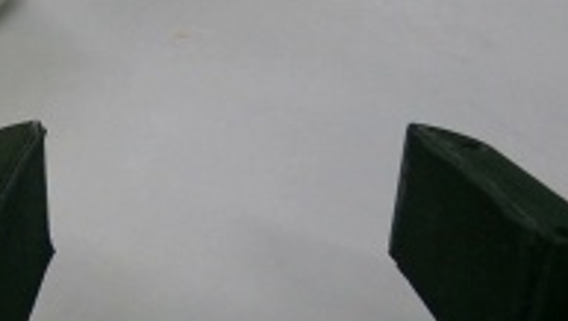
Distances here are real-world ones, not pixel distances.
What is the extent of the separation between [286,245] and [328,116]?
0.052 m

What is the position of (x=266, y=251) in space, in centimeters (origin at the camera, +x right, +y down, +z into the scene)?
(-0.5, 2.2, 15.6)

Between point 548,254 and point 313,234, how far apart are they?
0.290 feet

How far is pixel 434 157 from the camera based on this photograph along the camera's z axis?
97mm

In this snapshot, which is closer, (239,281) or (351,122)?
(239,281)

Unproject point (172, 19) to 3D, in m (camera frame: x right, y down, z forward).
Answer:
(-0.041, -0.051, 0.227)

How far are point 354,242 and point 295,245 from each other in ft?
0.048

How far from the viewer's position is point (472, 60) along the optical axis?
22.5cm

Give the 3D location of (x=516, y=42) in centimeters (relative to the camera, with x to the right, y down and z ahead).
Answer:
(7.8, -4.1, 23.5)

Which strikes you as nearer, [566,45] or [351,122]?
[351,122]

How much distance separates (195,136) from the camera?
0.600 feet

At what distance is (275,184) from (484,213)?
9.1 centimetres

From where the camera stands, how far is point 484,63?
225 millimetres

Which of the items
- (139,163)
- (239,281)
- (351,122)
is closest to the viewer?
(239,281)

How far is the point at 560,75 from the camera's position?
0.735 feet

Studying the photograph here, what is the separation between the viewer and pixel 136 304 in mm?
140

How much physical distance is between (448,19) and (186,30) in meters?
0.095

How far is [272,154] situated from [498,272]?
104 mm

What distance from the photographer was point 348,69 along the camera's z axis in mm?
215

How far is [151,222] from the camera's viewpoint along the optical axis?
158 mm

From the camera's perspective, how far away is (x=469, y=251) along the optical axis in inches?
3.50

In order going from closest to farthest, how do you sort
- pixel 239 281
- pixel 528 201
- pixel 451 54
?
pixel 528 201 < pixel 239 281 < pixel 451 54

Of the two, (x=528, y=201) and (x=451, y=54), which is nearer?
(x=528, y=201)
